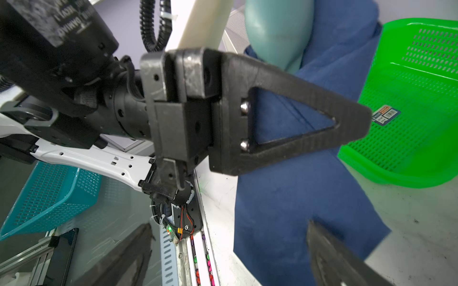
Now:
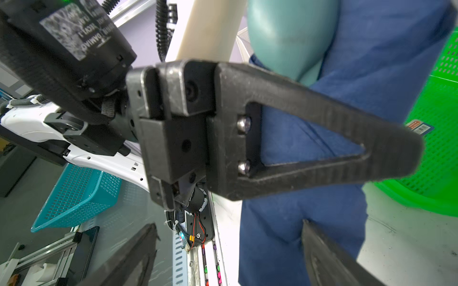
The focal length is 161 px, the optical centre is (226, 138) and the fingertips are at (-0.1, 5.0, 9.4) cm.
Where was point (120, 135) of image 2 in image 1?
[99, 128]
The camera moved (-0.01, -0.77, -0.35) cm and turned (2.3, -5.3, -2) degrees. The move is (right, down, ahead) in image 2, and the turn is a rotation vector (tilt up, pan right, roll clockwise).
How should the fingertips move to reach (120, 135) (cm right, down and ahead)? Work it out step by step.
In image 1: (99, 128)
Lens distortion: small
Corrected for the turn = (99, 128) rotated by (-2.3, 5.3, 2) degrees = (122, 131)
Disparity in y = 131 - 135 = -4 px, too small to triangulate
Estimated depth ≈ 16.1 cm
Right of the camera = (x - centre x) × depth / focal length = (120 - 226) × 16.1 / 161 = -10.6 cm
Down from the camera = (y - centre y) × depth / focal length = (135 - 138) × 16.1 / 161 = -0.3 cm
Offset = (right, down, depth) - fingertips = (-10.6, -0.3, 16.1) - (-0.1, 5.0, 9.4) = (-10.5, -5.3, 6.7) cm
If I closed now, would that point be between the fingertips? no
